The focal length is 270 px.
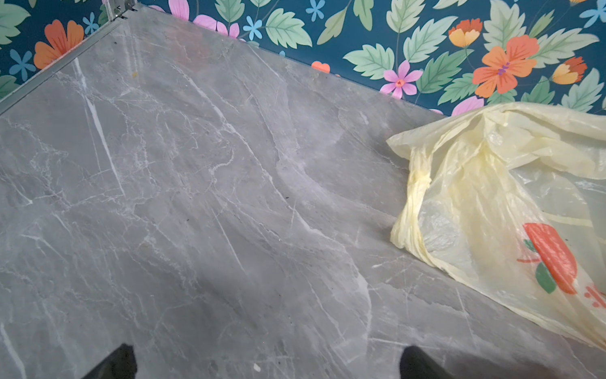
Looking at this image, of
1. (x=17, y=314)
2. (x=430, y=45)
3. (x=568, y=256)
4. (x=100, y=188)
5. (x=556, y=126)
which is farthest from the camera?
(x=430, y=45)

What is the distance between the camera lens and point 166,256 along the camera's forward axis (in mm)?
208

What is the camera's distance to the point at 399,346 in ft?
0.75

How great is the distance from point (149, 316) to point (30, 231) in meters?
0.12

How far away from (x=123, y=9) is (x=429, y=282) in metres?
0.57

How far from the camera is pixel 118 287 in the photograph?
0.18 meters

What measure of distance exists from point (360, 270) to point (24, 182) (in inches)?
11.97

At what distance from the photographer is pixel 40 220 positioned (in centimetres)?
19.2

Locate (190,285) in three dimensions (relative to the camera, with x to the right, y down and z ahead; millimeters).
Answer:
(-89, 71, 201)

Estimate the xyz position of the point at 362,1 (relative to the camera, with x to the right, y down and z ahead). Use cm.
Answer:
(8.1, -24.8, 41.5)

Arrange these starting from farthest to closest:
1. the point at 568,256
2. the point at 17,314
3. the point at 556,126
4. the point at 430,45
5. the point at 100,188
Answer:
the point at 430,45 > the point at 556,126 > the point at 568,256 > the point at 100,188 > the point at 17,314

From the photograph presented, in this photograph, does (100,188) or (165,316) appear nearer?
(165,316)

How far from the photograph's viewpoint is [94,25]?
1.356ft

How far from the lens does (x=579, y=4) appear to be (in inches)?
15.61

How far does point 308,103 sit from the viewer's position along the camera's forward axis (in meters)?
0.39

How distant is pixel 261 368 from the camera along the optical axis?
18.5 centimetres

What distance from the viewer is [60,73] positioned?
0.28 meters

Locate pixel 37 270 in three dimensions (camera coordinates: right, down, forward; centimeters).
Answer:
(-19.3, 5.5, 17.2)

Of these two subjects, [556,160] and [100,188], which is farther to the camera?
[556,160]

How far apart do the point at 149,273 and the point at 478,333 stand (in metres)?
0.29

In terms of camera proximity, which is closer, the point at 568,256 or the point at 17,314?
the point at 17,314

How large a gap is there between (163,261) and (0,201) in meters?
0.14

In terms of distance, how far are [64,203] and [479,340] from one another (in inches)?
14.90
